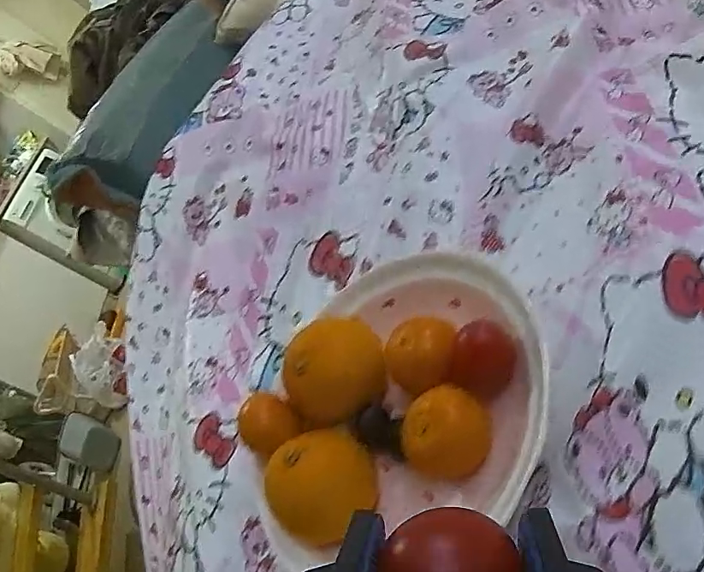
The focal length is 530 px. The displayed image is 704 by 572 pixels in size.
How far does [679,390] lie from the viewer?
176 millimetres

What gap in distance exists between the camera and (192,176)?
54.0 cm

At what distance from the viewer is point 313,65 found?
57.4 cm

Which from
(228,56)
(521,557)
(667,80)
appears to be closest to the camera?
(521,557)

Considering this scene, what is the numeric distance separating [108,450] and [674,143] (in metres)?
2.00

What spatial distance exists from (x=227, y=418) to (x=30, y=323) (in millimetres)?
2378

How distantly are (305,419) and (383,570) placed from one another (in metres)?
0.20

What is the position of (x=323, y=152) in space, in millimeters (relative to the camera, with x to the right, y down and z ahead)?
(-29, -125, 486)

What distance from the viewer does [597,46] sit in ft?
1.05

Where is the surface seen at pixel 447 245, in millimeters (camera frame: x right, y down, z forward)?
(58, -26, 323)

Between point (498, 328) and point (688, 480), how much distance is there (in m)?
0.11

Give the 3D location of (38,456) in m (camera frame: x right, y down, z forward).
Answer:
(-1.417, 0.648, 1.952)

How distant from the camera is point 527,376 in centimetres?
23.3

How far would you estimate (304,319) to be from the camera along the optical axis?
1.236 feet

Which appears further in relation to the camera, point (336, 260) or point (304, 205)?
point (304, 205)

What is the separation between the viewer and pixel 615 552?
0.17m

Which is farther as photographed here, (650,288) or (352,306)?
(352,306)

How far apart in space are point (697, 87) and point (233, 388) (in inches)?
14.71

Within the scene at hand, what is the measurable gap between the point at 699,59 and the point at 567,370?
213mm

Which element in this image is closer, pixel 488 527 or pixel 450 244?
pixel 488 527

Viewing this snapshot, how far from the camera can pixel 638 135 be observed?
10.10 inches

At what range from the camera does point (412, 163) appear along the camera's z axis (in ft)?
1.20

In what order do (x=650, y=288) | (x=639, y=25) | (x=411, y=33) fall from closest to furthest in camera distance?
(x=650, y=288) → (x=639, y=25) → (x=411, y=33)
